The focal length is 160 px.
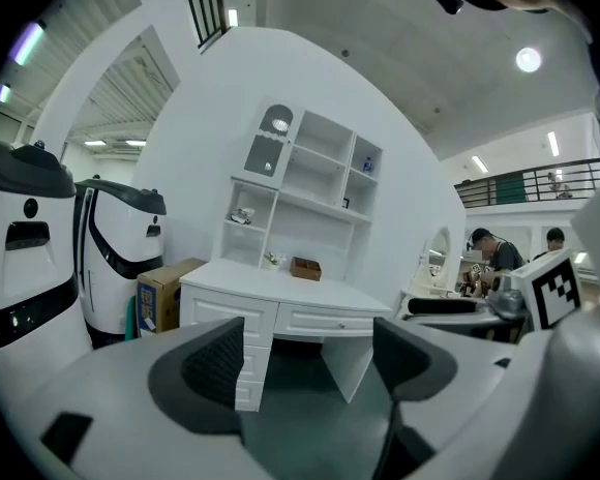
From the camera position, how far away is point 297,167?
3.852ft

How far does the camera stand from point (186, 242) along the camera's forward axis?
109.8 cm

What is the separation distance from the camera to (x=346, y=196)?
4.133 ft

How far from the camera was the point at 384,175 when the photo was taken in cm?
134.5

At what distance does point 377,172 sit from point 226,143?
4.061 ft

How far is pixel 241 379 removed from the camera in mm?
553

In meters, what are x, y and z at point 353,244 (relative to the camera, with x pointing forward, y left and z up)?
(1.255, -0.444, -0.037)

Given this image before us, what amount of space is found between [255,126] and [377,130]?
124.1 centimetres

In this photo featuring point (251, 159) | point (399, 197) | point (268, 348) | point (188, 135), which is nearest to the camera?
point (268, 348)

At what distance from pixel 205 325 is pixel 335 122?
4.284 feet

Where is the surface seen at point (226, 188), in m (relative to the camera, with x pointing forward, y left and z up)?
(1.139, 0.578, 0.401)

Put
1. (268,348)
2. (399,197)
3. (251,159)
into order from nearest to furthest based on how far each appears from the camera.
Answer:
(268,348)
(251,159)
(399,197)

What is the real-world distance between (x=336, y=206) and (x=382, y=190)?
675 millimetres

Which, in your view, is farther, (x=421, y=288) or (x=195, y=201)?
(x=421, y=288)

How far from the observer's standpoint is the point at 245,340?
0.555m

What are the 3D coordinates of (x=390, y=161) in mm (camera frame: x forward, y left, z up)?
(1359, -911, 809)

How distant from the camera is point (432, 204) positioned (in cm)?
152.2

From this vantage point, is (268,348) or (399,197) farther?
(399,197)

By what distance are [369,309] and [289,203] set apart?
90.8 cm

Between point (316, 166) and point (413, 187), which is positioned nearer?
point (316, 166)

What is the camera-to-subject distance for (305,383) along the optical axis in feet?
2.926

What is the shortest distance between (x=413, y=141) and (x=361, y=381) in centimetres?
244.4

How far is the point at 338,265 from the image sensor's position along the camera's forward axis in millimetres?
1274
